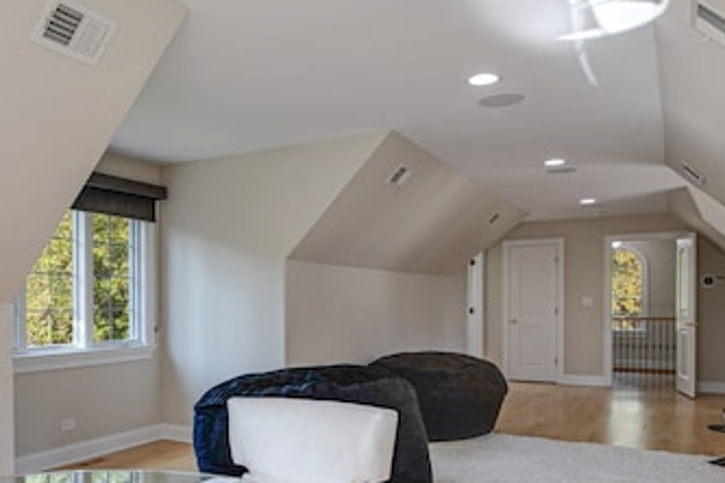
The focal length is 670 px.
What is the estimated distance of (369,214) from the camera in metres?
5.65

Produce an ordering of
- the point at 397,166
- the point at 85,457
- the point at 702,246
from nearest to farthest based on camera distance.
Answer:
1. the point at 85,457
2. the point at 397,166
3. the point at 702,246

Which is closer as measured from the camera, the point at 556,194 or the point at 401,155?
the point at 401,155

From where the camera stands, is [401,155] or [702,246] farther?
[702,246]

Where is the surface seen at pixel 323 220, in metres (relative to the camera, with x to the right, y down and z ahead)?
(-0.31, -0.14, 5.10)

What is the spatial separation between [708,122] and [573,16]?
3.93 ft

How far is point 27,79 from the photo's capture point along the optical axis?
2433 millimetres

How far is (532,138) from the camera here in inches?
206

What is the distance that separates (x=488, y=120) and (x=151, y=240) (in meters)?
2.80

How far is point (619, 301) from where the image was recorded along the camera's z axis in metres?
13.0

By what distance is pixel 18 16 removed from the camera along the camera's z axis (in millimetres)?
2242

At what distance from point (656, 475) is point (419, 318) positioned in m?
3.53

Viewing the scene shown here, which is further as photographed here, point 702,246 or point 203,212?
point 702,246

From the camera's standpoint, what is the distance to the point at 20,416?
13.6 ft

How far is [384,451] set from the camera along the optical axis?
1927mm

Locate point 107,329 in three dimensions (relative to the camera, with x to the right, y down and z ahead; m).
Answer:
(-2.01, 0.69, 5.02)

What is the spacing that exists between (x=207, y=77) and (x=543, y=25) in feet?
5.35

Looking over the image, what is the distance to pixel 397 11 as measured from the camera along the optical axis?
292 cm

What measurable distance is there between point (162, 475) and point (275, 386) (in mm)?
2105

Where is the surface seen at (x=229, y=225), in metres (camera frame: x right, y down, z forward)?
(-1.08, -0.12, 5.33)

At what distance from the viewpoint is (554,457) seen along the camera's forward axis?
4995 mm

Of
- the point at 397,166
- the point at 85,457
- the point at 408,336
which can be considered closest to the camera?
the point at 85,457

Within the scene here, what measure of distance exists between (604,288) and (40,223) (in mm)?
8169
